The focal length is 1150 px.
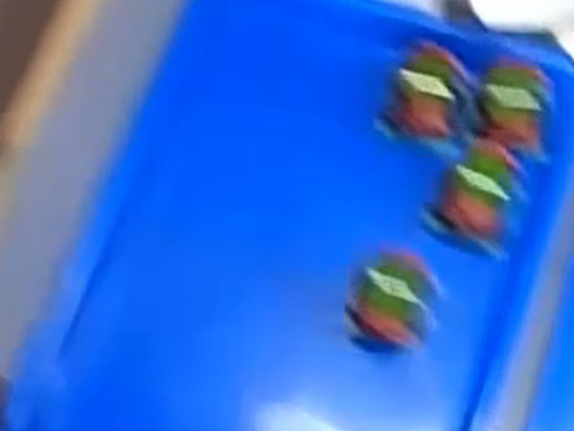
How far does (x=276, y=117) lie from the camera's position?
0.71m

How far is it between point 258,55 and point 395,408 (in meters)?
0.23

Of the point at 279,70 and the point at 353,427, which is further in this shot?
the point at 279,70

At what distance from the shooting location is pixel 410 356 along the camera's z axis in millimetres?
655

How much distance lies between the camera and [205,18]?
730 millimetres

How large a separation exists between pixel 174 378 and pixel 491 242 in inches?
7.77

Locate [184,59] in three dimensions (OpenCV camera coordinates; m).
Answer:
(-0.062, -0.095, 0.727)

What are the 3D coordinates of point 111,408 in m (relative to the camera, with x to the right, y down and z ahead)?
(-0.096, 0.106, 0.637)

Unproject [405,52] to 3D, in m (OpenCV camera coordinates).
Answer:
(0.072, -0.098, 0.702)

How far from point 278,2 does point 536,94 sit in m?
0.17

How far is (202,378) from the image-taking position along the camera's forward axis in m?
0.65

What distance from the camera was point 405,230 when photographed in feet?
2.22

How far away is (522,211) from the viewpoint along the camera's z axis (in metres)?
0.66

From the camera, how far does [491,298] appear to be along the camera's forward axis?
0.66 meters

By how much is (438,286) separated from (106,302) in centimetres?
19.2

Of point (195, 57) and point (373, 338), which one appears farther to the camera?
point (195, 57)

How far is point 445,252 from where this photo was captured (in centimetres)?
66.9

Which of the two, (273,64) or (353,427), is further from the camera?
(273,64)

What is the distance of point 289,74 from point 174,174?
0.09 metres

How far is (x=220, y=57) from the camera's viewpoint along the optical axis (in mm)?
725

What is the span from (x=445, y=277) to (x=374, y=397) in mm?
83
